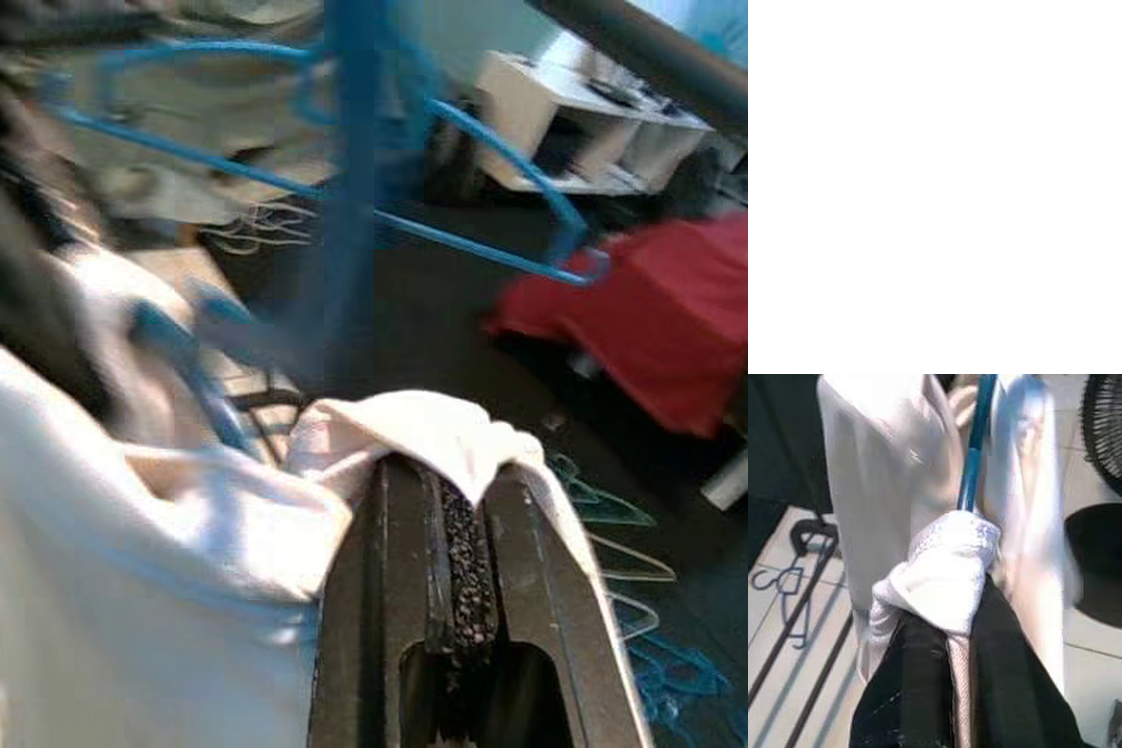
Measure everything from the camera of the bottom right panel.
Q1. I'm wondering how far point (933,551) is from point (991,696). (Unit: centimeters)
A1. ~3 cm.

Q2. So which is further, point (802,606) or point (991,696)?
A2. Point (802,606).

Q3. How far is it from point (845,522) over to point (750,736)? (Unit: centimeters)
A3. ~91 cm.

